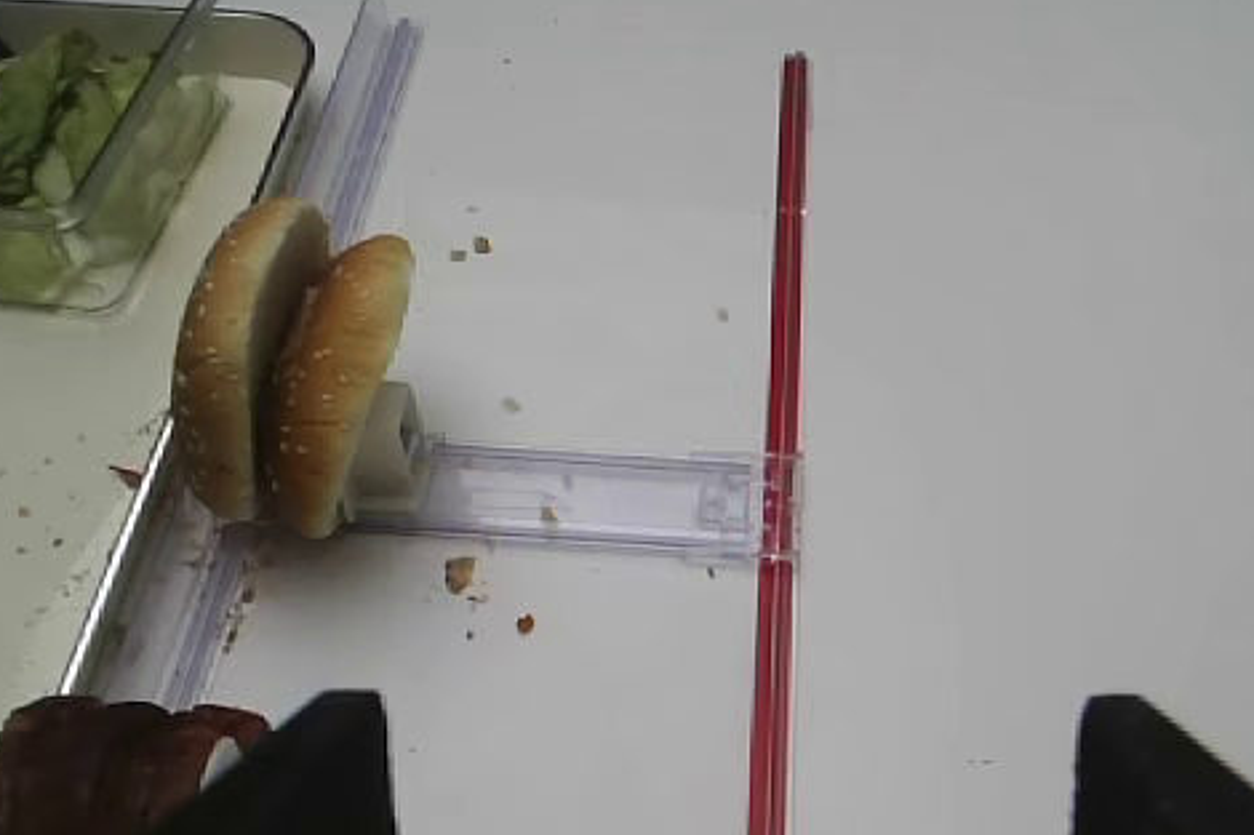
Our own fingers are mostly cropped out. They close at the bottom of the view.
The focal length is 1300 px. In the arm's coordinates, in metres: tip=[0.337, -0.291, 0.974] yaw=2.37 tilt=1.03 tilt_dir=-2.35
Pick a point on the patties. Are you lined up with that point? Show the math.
Patties: pixel (89, 780)
Going straight down, the gripper lands: below the picture
Gap right in the picture ≈ -0.135 m
Gap up in the picture ≈ 0.066 m
Picture right, in the arm's axes = (cos(yaw), sin(yaw)) = (cos(2.37), sin(2.37)) = (-0.717, 0.697)
Picture up, in the arm's axes = (-sin(yaw), cos(yaw)) = (-0.697, -0.717)
Move = gap right × picture right + gap up × picture up = -0.135 × (-0.717, 0.697) + 0.066 × (-0.697, -0.717) = (0.051, -0.141) m
Goal = tip + move = (0.337, -0.291) + (0.051, -0.141) = (0.388, -0.432) m
Length of the move = √(0.051² + (-0.141)²) = 0.150 m
Lined up (within 0.02 m)? 0.150 ≥ 0.02, so no
